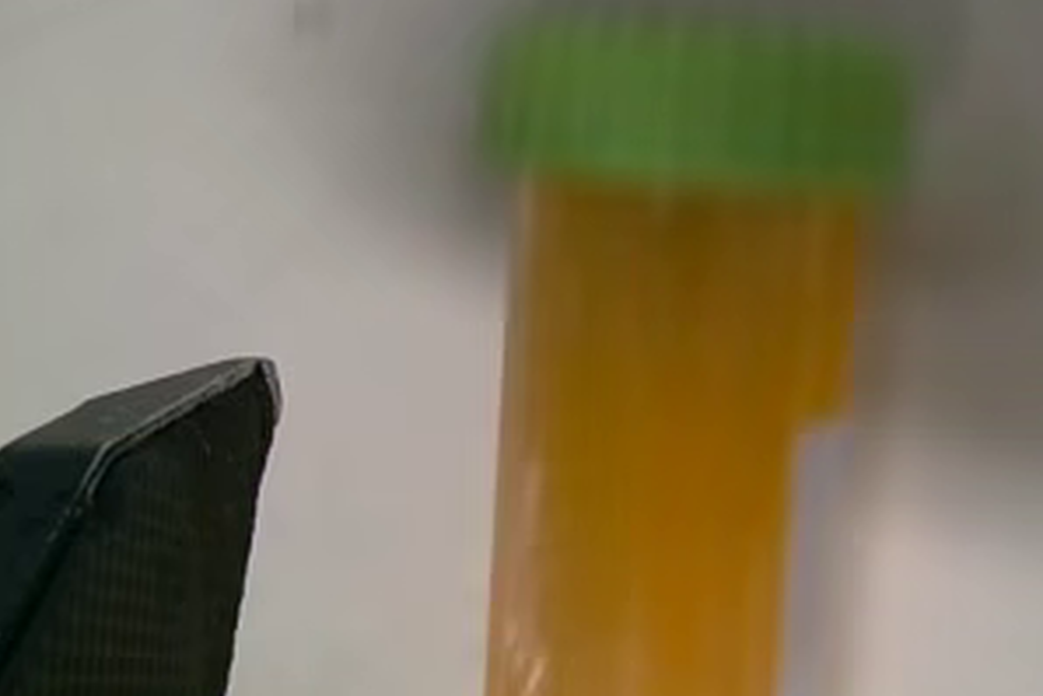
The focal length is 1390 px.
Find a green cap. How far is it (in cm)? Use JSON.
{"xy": [701, 103], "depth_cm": 10.5}
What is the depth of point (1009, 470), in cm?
12.0
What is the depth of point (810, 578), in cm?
12.4
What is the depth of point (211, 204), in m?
0.139
